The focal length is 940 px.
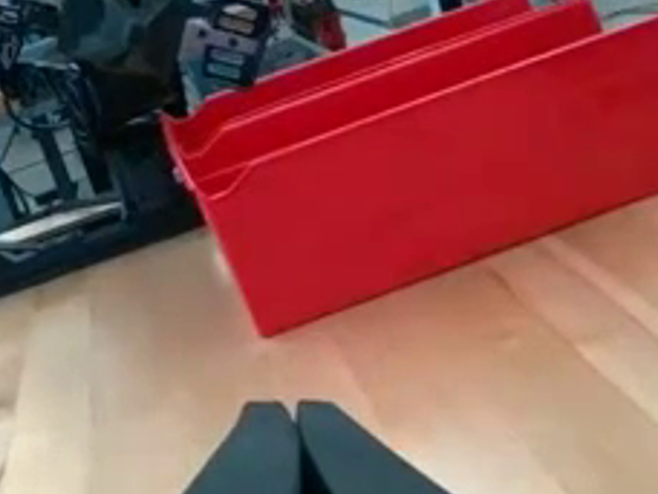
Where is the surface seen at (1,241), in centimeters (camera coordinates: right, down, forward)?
(-27.9, -0.5, 77.3)

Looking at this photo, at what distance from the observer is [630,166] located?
55.8cm

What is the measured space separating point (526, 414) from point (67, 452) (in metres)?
0.226

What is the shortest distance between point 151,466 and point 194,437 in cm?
2.6

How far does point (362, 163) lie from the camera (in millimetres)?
509

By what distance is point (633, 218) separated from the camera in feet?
1.790

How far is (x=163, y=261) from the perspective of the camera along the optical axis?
27.41 inches

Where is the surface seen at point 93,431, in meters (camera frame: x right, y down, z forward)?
(-0.123, 0.097, 0.477)

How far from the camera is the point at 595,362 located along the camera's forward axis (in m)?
0.422

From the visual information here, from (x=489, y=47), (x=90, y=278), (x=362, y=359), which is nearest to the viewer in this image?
(x=362, y=359)

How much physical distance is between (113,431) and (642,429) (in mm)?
250

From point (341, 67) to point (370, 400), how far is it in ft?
0.999

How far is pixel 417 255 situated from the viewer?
0.540 meters

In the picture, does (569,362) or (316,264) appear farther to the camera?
(316,264)

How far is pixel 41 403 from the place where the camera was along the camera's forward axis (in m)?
0.525

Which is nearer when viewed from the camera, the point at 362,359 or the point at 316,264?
the point at 362,359

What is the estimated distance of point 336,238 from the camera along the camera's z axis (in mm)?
521
